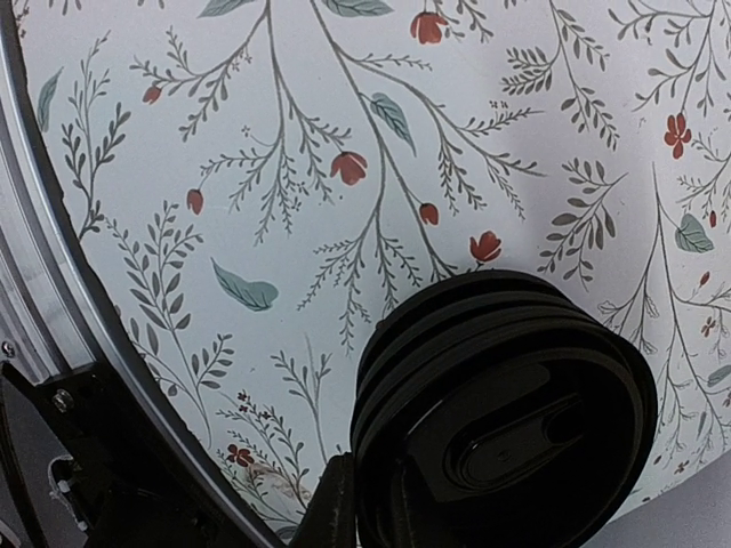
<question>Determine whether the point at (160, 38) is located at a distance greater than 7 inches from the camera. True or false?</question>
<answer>False.</answer>
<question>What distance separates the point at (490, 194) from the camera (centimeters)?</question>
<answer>Looks like 13.2 centimeters.</answer>
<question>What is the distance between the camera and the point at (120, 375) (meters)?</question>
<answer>Its depth is about 0.154 meters.</answer>
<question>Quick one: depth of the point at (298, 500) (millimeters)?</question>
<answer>183 millimeters, roughly.</answer>
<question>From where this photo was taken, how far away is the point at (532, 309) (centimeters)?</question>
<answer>The point at (532, 309) sits about 9.4 centimeters away.</answer>
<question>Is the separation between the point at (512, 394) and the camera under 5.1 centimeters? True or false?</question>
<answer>False.</answer>
